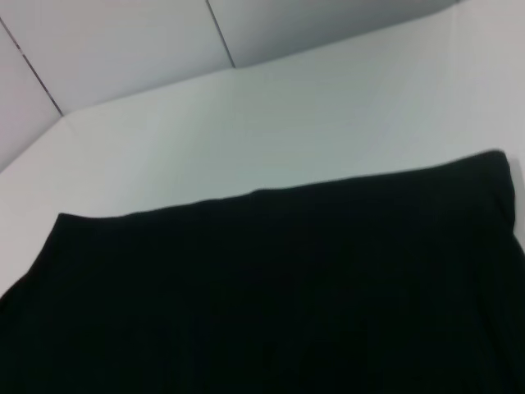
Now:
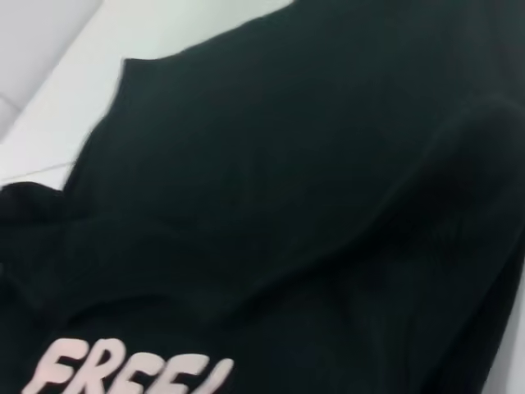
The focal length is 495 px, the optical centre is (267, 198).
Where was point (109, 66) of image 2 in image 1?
[31, 217]
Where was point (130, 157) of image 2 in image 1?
[40, 354]
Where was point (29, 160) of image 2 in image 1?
out of view
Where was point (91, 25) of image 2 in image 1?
[18, 160]
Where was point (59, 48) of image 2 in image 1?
out of view
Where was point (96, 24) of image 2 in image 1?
[24, 160]
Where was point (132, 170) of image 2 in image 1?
[40, 375]
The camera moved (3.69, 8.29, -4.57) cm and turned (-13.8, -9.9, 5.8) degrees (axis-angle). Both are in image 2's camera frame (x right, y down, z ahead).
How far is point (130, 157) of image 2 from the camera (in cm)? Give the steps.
In image 1: (40, 354)
Lens distortion: small
Corrected for the turn = (40, 354) rotated by (13.8, 9.9, -5.8) degrees = (154, 240)
Parallax in y = 240 - 157 = 83 px
Pixels from centre = 240 - 198 = 42 px
Depth = (focal length * move down - pixels from centre * move ahead) / parallax = (495 * 8.29 - 42 * (-4.57)) / 83 = (4103.55 - (-191.94)) / 83 = 4295.49 / 83 = 51.8 cm
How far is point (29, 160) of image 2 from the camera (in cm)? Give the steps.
In image 1: out of view, so can't triangulate
Depth ~ 70.3 cm
